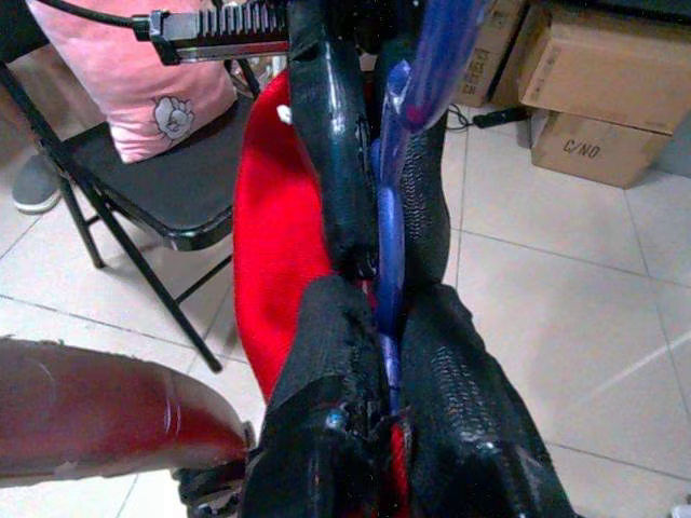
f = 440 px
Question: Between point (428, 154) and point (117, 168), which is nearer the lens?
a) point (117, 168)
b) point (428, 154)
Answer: b)

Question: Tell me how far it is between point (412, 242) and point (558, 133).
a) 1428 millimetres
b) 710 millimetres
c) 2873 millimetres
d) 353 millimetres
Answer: a)

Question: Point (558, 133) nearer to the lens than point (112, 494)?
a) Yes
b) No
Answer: b)

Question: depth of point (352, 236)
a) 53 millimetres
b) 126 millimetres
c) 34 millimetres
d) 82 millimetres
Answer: d)

